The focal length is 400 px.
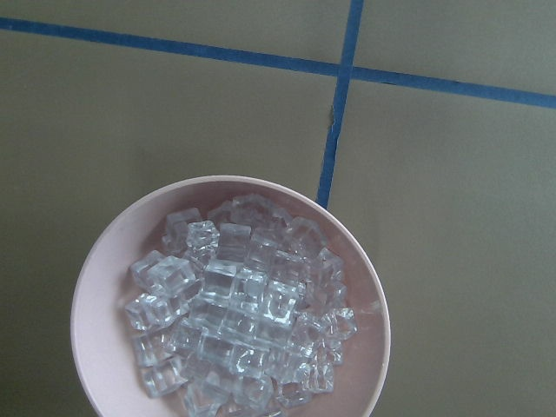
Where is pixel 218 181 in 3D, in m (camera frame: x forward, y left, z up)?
(0.246, 0.037, 0.016)

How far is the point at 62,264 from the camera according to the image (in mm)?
360

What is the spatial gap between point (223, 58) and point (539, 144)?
10.56 inches

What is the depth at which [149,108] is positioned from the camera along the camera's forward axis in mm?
344

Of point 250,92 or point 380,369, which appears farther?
point 250,92

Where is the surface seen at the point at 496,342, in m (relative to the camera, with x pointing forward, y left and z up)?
(0.339, -0.184, -0.115)

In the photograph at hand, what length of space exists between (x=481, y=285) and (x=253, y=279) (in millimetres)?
195

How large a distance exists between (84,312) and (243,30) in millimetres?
248

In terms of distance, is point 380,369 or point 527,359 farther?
point 527,359

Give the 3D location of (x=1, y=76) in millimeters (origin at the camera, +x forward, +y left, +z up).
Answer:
(351, 244, 115)

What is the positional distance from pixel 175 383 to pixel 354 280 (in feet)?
0.51

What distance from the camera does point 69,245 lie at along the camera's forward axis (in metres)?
0.36

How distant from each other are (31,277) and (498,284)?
40.8cm

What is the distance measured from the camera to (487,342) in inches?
13.35

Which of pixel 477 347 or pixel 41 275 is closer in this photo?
pixel 477 347

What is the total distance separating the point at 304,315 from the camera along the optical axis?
299 millimetres

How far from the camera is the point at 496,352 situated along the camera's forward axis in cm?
33.9

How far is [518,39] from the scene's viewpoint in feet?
1.05

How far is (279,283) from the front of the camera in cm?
28.7

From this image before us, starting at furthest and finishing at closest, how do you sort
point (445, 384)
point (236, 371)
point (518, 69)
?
point (445, 384), point (518, 69), point (236, 371)

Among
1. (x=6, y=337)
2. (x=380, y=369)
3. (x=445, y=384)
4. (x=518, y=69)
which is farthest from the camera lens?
(x=6, y=337)

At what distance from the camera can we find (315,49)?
0.33 m

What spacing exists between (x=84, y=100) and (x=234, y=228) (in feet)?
0.59
